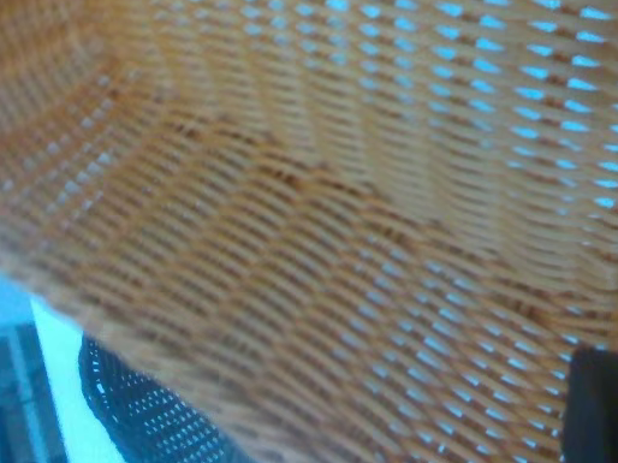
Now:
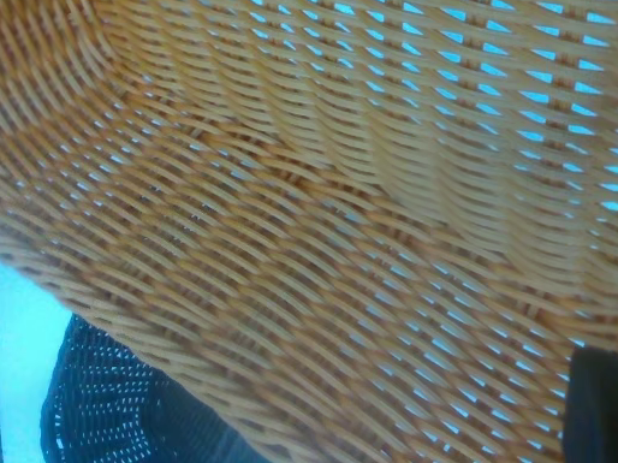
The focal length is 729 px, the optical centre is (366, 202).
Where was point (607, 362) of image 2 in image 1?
on the gripper
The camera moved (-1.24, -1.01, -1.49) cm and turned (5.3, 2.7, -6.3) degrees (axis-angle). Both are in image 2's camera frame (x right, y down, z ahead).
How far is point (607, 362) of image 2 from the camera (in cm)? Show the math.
Same point in image 1: it moves with the camera, so can't triangulate
Depth ~ 11.4 cm
